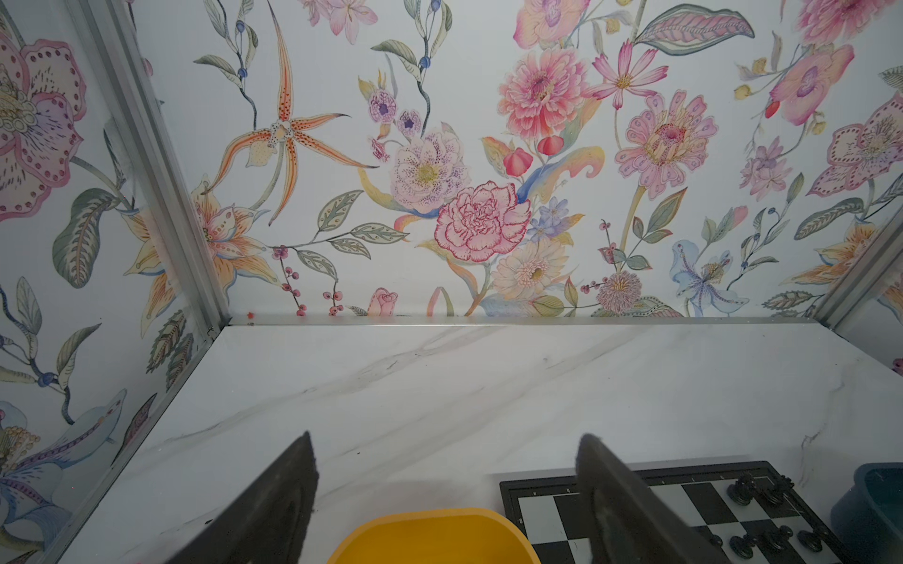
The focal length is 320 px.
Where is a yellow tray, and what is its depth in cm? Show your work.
Position in the image: (471, 535)
Edge pixels: (348, 536), (524, 536)
Size in pixels = 524 - 348 = 176 px
True size ~ 13.5 cm
Distance from the camera = focal length * true size / size in pixels = 320 * 13.5 / 176 = 24.5 cm
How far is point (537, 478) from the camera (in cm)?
35.0
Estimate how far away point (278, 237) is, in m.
0.498
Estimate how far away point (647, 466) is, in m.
0.370
